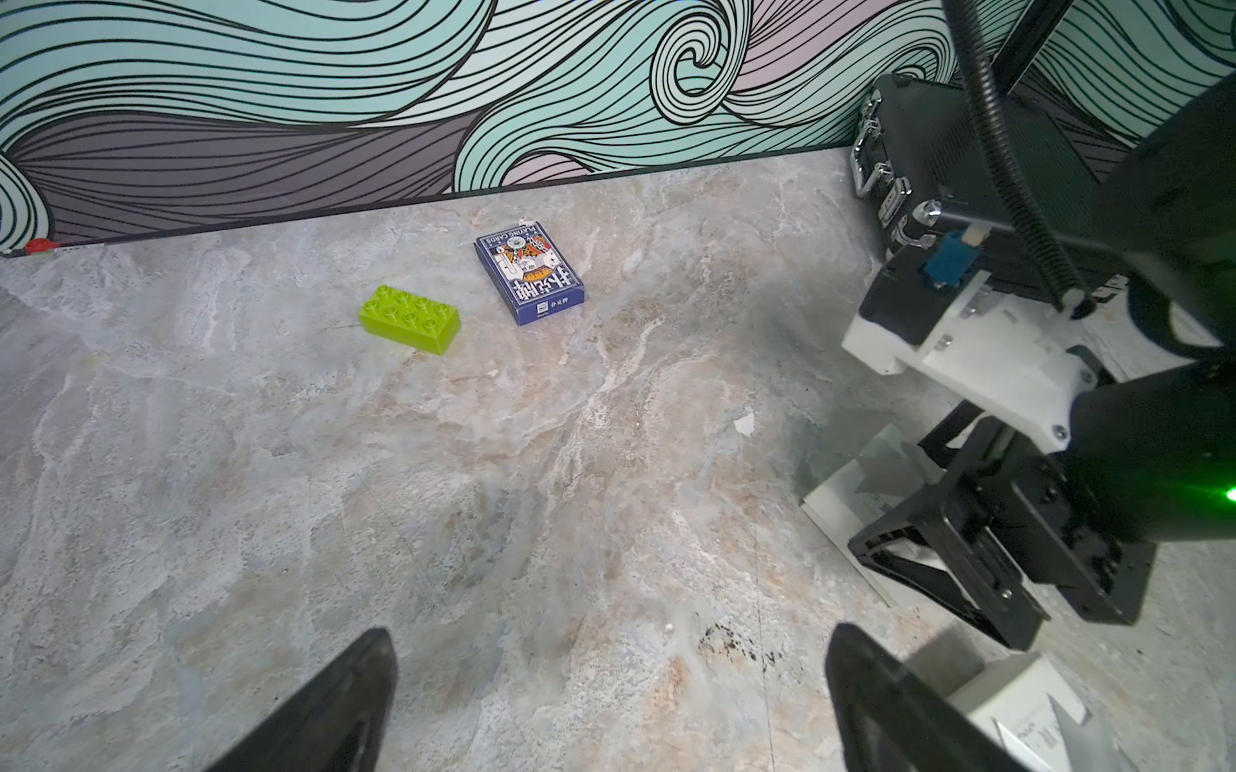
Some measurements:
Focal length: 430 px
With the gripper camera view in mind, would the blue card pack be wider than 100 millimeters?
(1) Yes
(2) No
2
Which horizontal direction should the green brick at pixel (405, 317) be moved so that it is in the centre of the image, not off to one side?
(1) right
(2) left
1
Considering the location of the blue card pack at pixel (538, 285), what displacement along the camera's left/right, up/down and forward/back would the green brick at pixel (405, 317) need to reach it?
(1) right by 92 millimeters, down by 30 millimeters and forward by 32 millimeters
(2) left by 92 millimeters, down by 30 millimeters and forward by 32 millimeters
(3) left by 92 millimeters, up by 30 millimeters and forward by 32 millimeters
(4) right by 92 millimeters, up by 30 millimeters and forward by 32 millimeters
4
